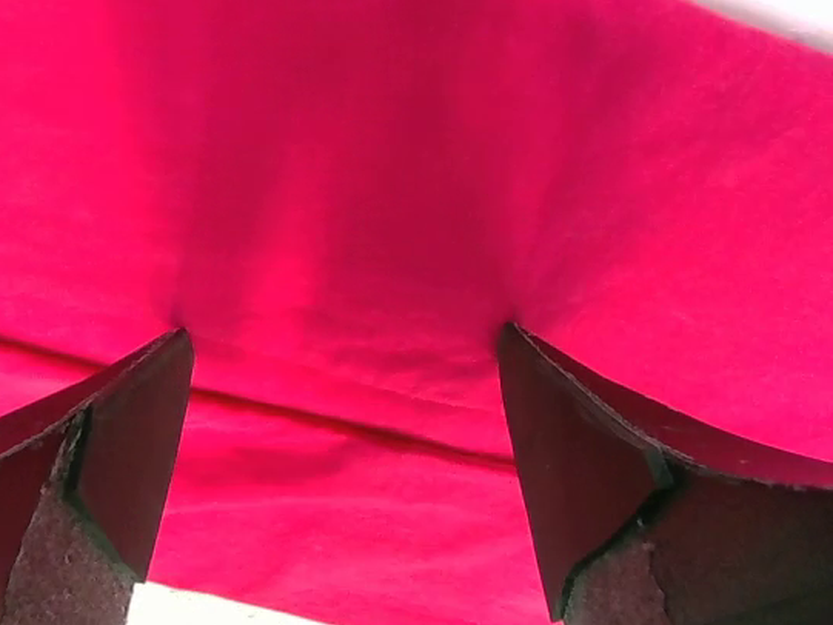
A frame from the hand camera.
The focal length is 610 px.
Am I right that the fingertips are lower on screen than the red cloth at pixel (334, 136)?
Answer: Yes.
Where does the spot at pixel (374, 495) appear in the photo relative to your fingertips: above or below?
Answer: In the photo, the spot at pixel (374, 495) is below the fingertips.
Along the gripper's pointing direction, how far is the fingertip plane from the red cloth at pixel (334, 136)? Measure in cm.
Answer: I'd say 1.5 cm.
